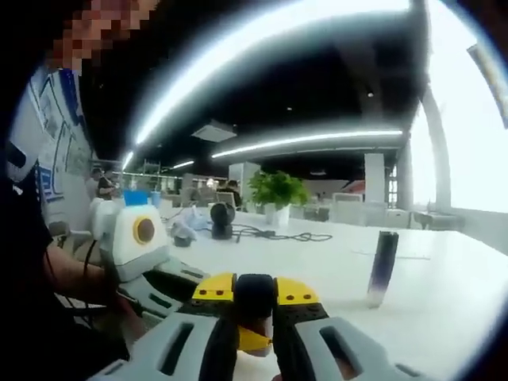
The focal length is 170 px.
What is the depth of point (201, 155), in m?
5.197
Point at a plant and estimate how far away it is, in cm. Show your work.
Location: (281, 190)
Edges: (253, 189), (307, 191)
Apparent span = sqrt((307 - 253)^2 + (191 - 189)^2) = 54 px
True span: about 30.4 cm
Distance from the camera = focal length * true span / apparent span = 170 * 30.4 / 54 = 95.7 cm
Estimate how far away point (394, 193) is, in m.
4.037
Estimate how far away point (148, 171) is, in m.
4.435
